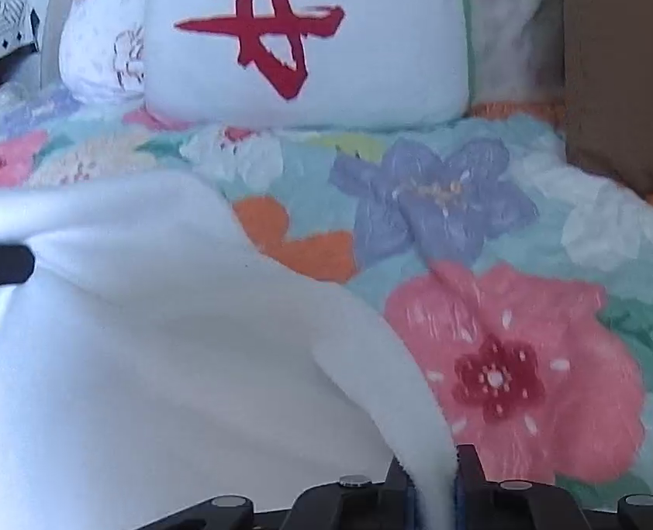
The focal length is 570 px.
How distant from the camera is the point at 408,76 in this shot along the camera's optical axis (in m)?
0.436

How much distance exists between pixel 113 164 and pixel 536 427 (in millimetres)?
395

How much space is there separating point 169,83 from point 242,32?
102 millimetres

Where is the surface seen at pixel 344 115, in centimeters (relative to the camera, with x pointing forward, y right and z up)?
(46.2, 1.2, 12.1)

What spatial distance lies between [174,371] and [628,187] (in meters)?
0.322

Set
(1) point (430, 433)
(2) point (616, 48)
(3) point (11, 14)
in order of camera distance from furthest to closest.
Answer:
(3) point (11, 14) > (2) point (616, 48) > (1) point (430, 433)

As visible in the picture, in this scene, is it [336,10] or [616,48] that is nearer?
[616,48]

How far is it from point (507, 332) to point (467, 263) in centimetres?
5.4

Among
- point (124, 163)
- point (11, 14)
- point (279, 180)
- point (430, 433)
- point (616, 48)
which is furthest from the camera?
point (11, 14)

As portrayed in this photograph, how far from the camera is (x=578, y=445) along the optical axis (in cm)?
21.7

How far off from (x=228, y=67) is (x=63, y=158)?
0.602ft

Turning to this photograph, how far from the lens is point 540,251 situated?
0.320 metres

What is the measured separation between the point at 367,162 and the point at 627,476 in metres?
0.276

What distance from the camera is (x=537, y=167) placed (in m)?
0.376

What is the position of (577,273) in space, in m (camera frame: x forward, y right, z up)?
(0.302, 0.139, -0.003)

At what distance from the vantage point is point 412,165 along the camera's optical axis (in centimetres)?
40.5

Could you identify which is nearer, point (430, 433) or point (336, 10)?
point (430, 433)

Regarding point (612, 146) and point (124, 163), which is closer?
point (612, 146)

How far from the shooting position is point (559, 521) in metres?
0.075

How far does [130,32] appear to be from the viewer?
2.035 feet

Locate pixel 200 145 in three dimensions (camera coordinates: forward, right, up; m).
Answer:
(0.485, -0.110, 0.103)

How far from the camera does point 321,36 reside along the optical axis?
438 mm

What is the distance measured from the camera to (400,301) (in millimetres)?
311
